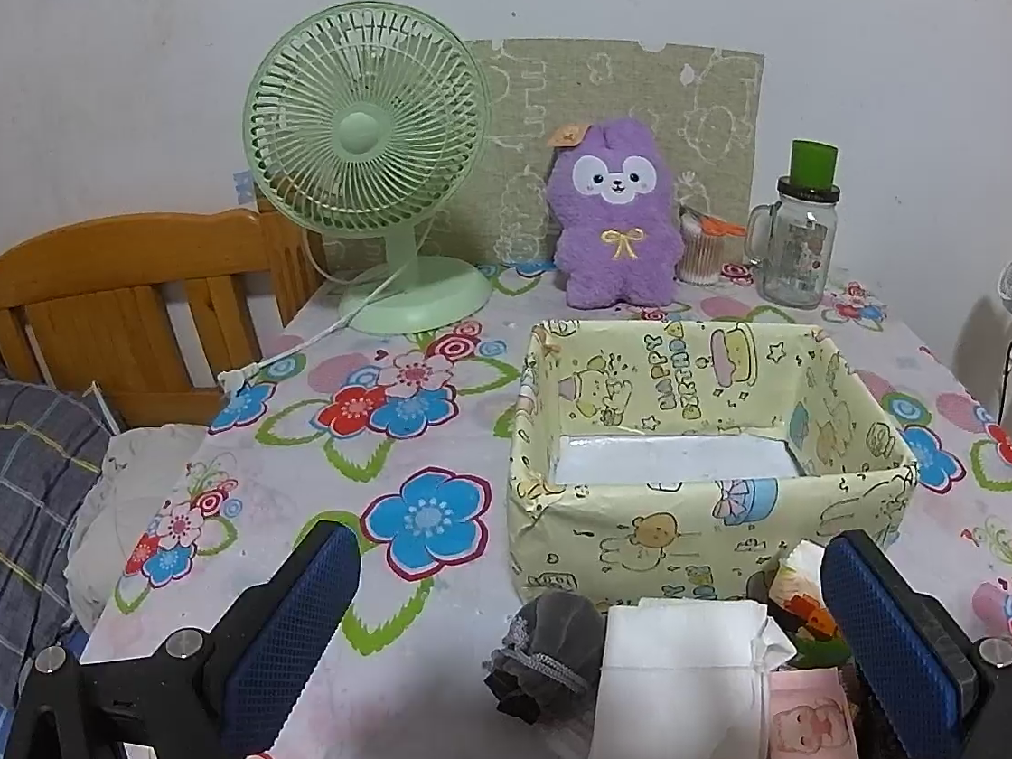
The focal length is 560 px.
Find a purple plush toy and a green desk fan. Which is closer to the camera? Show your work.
Purple plush toy: at (618, 223), depth ≈ 56.3 cm
Green desk fan: at (372, 169), depth ≈ 41.6 cm
Depths: 41.6 < 56.3
Answer: green desk fan
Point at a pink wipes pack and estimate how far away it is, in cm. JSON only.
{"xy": [811, 752], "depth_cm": 17.6}
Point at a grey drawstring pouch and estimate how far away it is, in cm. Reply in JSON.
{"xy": [541, 648], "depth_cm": 22.1}
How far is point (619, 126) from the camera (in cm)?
60.0
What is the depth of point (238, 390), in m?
0.444
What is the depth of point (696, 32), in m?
0.565
